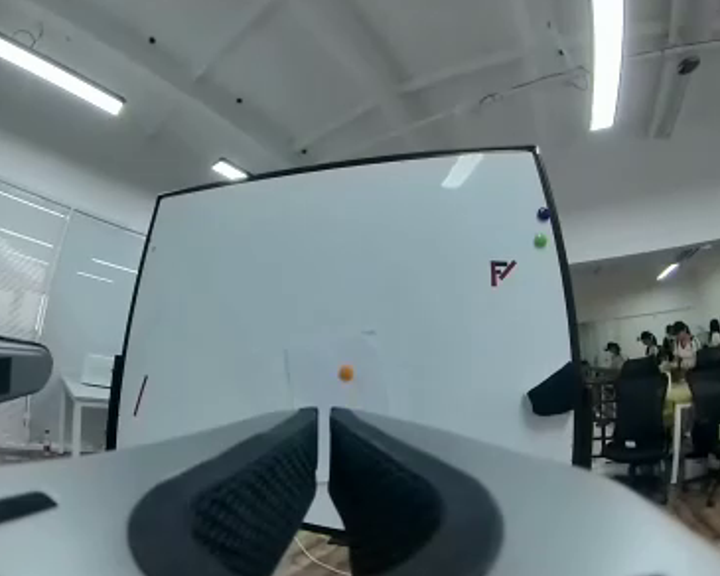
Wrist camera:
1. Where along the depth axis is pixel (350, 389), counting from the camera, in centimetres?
64.2 centimetres
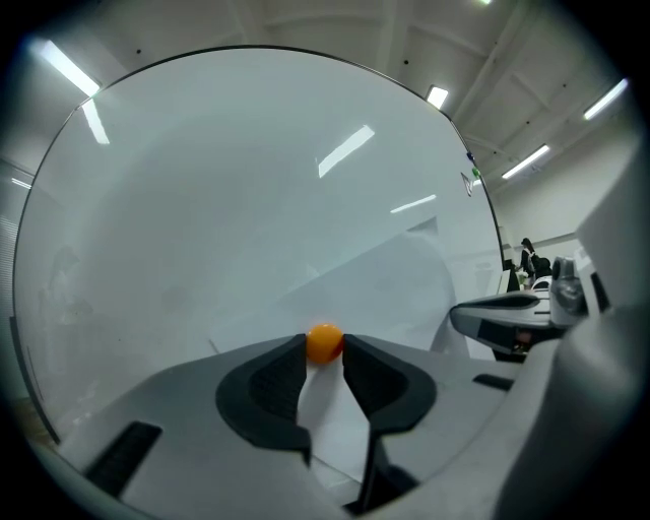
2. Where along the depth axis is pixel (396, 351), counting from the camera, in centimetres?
6.6 centimetres
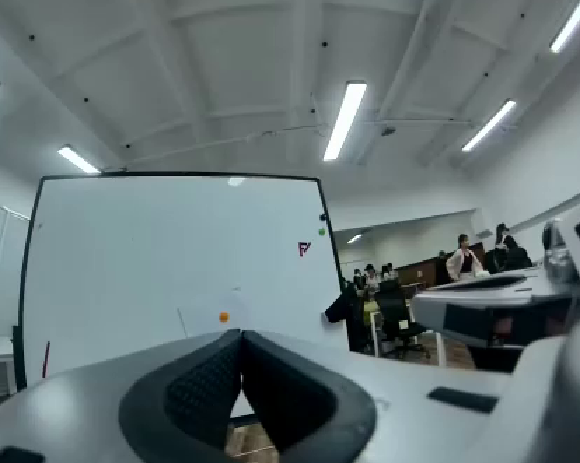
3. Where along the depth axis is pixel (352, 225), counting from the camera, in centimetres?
444.1 centimetres
